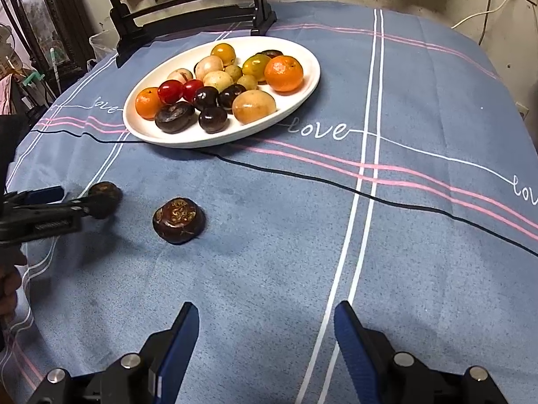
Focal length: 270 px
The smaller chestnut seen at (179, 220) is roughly 4.2 cm across.
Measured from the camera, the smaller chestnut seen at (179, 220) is 21.7 cm away.
